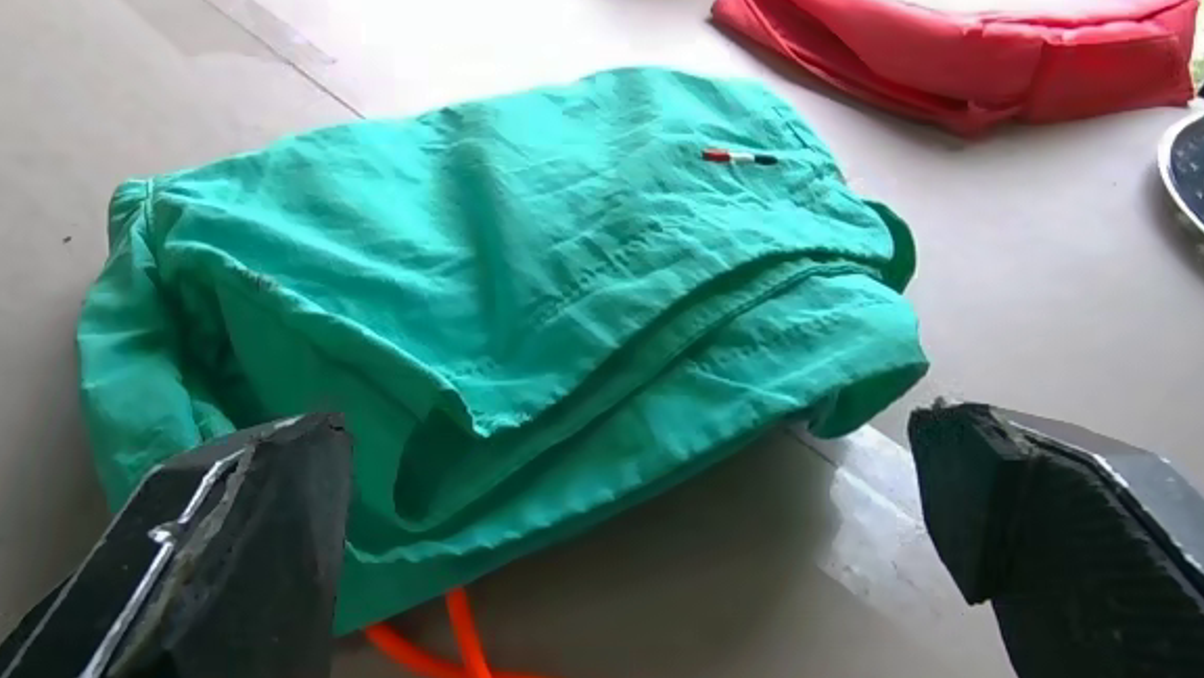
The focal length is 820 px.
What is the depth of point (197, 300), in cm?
23.1
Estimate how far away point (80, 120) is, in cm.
36.2
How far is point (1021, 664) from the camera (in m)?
0.082
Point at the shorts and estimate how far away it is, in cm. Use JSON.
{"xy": [519, 327], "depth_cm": 21.9}
